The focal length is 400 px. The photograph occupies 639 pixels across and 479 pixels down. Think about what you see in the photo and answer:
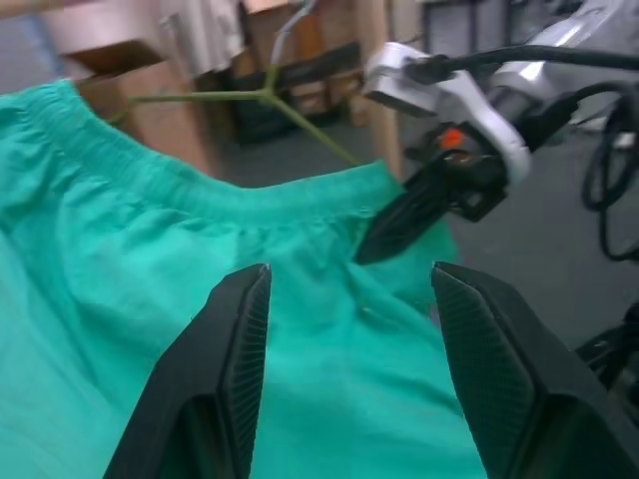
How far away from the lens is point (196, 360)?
0.067m

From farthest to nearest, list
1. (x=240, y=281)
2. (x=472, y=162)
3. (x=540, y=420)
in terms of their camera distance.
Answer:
(x=472, y=162) > (x=240, y=281) > (x=540, y=420)

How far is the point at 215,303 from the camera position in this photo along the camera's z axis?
81 millimetres

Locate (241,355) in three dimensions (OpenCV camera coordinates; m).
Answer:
(-0.014, 0.021, 0.070)

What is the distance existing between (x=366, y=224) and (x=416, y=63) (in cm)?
10.6

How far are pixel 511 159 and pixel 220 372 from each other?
0.242 m

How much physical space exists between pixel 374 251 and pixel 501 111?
4.99 inches

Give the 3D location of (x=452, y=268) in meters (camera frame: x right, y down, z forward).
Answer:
(0.032, 0.007, 0.097)

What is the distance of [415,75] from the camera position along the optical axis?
246 mm

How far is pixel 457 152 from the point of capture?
0.251 m

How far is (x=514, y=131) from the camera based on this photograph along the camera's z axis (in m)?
0.258

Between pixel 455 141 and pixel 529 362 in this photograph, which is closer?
pixel 529 362

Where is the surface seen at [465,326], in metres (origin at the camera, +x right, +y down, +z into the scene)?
(0.031, 0.019, 0.084)

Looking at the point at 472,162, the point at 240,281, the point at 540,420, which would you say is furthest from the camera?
the point at 472,162

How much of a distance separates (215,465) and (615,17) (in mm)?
344

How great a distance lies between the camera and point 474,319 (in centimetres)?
8.0

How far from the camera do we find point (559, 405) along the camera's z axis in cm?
5.9

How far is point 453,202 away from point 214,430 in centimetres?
22.7

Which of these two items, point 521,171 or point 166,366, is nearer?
point 166,366

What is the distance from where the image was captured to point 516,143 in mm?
250

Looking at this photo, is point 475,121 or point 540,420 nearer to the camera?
point 540,420

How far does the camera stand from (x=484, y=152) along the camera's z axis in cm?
25.0

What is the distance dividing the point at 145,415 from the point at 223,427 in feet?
0.040
